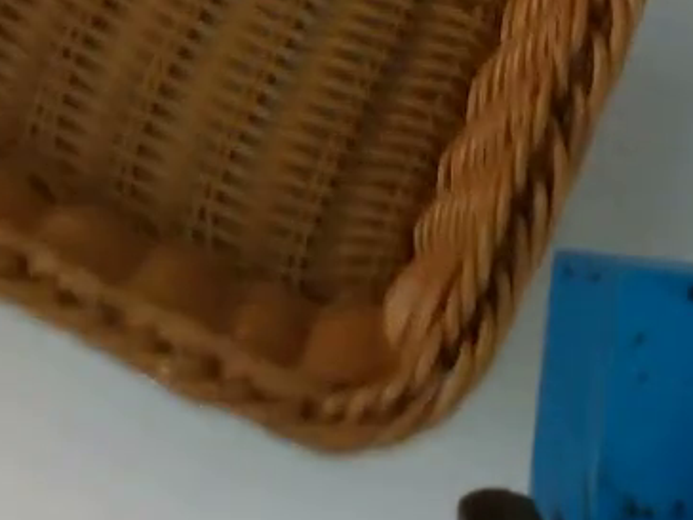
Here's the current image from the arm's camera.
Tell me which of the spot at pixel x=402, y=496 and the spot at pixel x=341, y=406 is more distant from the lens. Out of the spot at pixel x=402, y=496 and the spot at pixel x=341, y=406, the one further from the camera is the spot at pixel x=402, y=496.
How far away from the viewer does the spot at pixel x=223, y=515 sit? The spot at pixel x=223, y=515 appears at a camera distance of 28.8 cm.
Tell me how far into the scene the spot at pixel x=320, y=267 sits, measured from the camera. The spot at pixel x=320, y=267 appears at a camera distance of 29.2 cm.
